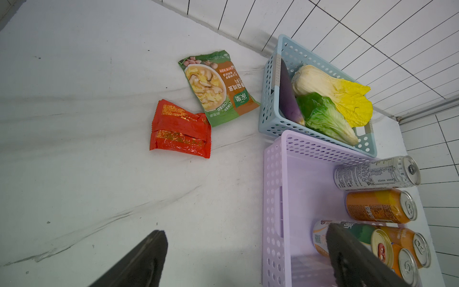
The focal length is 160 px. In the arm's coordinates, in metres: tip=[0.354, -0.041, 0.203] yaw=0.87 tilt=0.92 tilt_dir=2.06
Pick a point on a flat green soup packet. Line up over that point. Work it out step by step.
Flat green soup packet: at (215, 86)
Where the gripper would land: (183, 218)
Gap right in the image ≈ 0.037 m
Gap up in the image ≈ 0.235 m
Image right, in the arm's axes = (cos(yaw), sin(yaw)) = (cos(0.87), sin(0.87)) = (0.645, 0.764)
Image up, in the arm's axes = (-sin(yaw), cos(yaw)) = (-0.764, 0.645)
Move = gap right × image right + gap up × image up = 0.037 × (0.645, 0.764) + 0.235 × (-0.764, 0.645) = (-0.156, 0.180) m
Goal = tip + move = (0.354, -0.041) + (-0.156, 0.180) = (0.198, 0.139) m
Distance to move = √((-0.156)² + 0.180²) = 0.238 m
Lined up before moving (within 0.02 m)? 0.238 ≥ 0.02, so no
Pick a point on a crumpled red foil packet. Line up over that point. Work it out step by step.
Crumpled red foil packet: at (178, 129)
Where the gripper would land: (183, 218)
Gap right in the image ≈ -0.026 m
Gap up in the image ≈ 0.126 m
Image right, in the arm's axes = (cos(yaw), sin(yaw)) = (cos(0.87), sin(0.87)) = (0.645, 0.764)
Image up, in the arm's axes = (-sin(yaw), cos(yaw)) = (-0.764, 0.645)
Move = gap right × image right + gap up × image up = -0.026 × (0.645, 0.764) + 0.126 × (-0.764, 0.645) = (-0.113, 0.061) m
Goal = tip + move = (0.354, -0.041) + (-0.113, 0.061) = (0.241, 0.020) m
Distance to move = √((-0.113)² + 0.061²) = 0.128 m
Lined up before moving (within 0.02 m)? 0.128 ≥ 0.02, so no
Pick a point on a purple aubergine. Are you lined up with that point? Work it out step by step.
Purple aubergine: at (288, 99)
Where the gripper would land: (183, 218)
Gap right in the image ≈ 0.183 m
Gap up in the image ≈ 0.219 m
Image right, in the arm's axes = (cos(yaw), sin(yaw)) = (cos(0.87), sin(0.87)) = (0.645, 0.764)
Image up, in the arm's axes = (-sin(yaw), cos(yaw)) = (-0.764, 0.645)
Move = gap right × image right + gap up × image up = 0.183 × (0.645, 0.764) + 0.219 × (-0.764, 0.645) = (-0.049, 0.281) m
Goal = tip + move = (0.354, -0.041) + (-0.049, 0.281) = (0.305, 0.240) m
Distance to move = √((-0.049)² + 0.281²) = 0.285 m
Lined up (within 0.02 m)? 0.285 ≥ 0.02, so no
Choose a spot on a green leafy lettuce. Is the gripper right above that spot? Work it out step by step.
Green leafy lettuce: at (323, 116)
Where the gripper would land: (183, 218)
Gap right in the image ≈ 0.242 m
Gap up in the image ≈ 0.178 m
Image right, in the arm's axes = (cos(yaw), sin(yaw)) = (cos(0.87), sin(0.87)) = (0.645, 0.764)
Image up, in the arm's axes = (-sin(yaw), cos(yaw)) = (-0.764, 0.645)
Move = gap right × image right + gap up × image up = 0.242 × (0.645, 0.764) + 0.178 × (-0.764, 0.645) = (0.020, 0.300) m
Goal = tip + move = (0.354, -0.041) + (0.020, 0.300) = (0.374, 0.259) m
Distance to move = √(0.020² + 0.300²) = 0.301 m
Lined up (within 0.02 m)? 0.301 ≥ 0.02, so no
